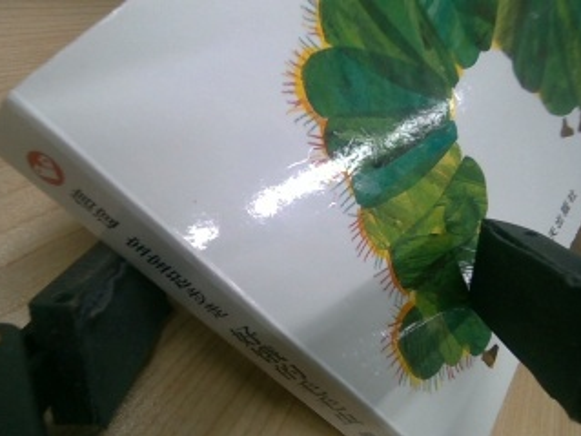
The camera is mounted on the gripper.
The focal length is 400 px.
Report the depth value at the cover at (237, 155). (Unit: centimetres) It's about 6.9cm away.
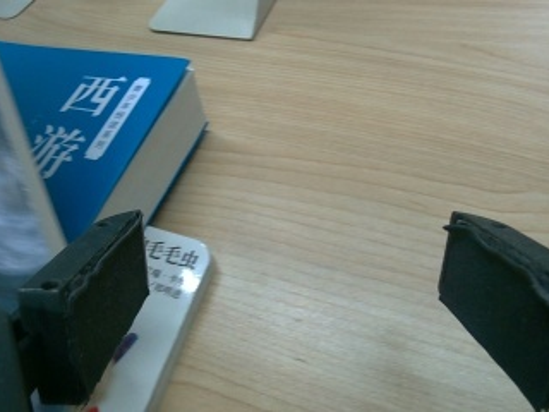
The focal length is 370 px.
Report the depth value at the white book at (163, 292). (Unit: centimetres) It's about 14.7cm away.
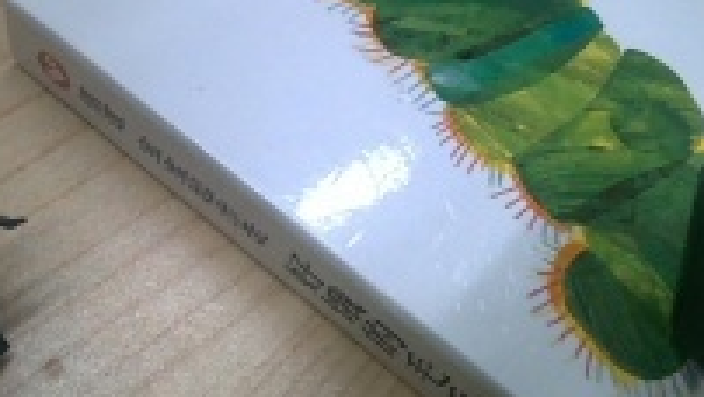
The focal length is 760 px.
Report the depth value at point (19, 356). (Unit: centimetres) It's about 9.6cm away.
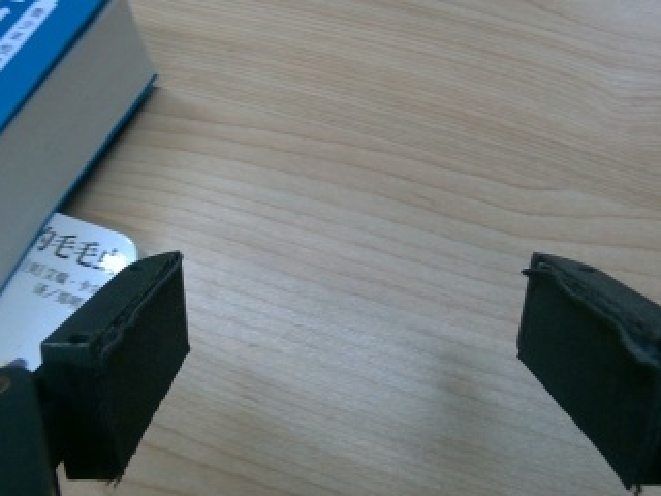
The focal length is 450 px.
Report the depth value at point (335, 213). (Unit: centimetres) It's about 15.0cm away.
